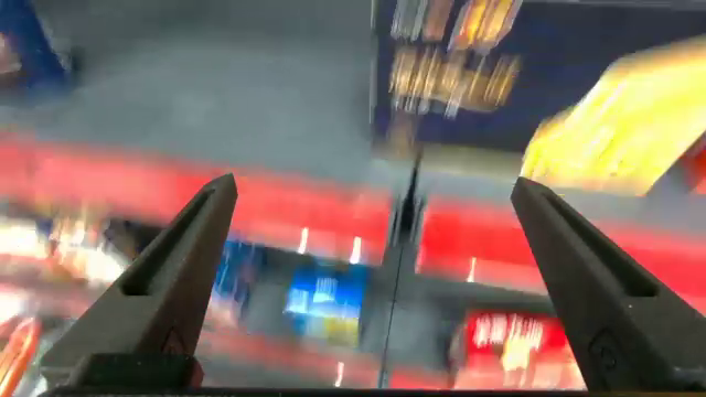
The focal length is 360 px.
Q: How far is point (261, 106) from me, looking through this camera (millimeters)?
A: 256mm.
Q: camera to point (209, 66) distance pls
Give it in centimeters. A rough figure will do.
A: 29cm.
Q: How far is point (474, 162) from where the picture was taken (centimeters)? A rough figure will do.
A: 22cm.
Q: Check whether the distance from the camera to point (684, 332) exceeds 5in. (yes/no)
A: No.
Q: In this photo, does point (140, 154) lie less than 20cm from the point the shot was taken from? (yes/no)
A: No.
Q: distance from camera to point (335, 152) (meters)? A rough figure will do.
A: 0.23m.
